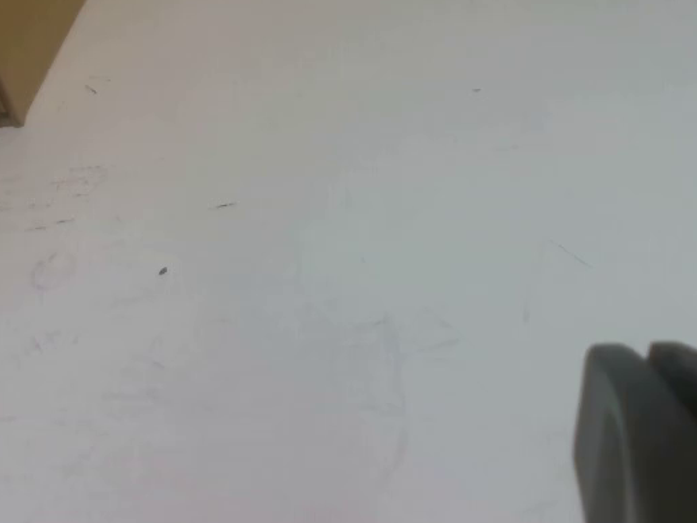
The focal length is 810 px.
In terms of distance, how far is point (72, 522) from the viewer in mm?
268

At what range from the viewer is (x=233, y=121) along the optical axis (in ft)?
1.46

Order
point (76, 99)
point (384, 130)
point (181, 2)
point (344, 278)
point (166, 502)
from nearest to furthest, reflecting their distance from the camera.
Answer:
point (166, 502) → point (344, 278) → point (384, 130) → point (76, 99) → point (181, 2)

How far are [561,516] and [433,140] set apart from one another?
0.689ft

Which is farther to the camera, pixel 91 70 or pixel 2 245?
pixel 91 70

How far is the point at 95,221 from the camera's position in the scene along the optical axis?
390 mm

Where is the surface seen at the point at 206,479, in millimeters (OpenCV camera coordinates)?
(-48, 73, 274)

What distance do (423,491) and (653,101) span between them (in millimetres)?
247

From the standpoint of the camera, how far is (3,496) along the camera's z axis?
279mm

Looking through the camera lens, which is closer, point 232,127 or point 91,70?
point 232,127

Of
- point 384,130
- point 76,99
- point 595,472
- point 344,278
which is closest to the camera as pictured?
point 595,472

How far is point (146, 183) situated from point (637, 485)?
1.168ft

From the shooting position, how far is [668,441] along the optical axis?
0.09m

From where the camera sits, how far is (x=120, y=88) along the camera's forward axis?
48.7 cm

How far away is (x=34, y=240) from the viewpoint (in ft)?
1.26

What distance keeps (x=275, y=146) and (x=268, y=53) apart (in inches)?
4.08

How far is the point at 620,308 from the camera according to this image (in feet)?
1.02

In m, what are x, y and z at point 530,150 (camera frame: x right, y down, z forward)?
(0.087, -0.053, 0.392)

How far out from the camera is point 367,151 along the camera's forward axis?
40.8 centimetres

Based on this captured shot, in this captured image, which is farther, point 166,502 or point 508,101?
point 508,101

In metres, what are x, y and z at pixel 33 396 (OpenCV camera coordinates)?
(-0.121, 0.052, 0.311)

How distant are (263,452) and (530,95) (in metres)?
0.25

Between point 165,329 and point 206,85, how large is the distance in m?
0.20
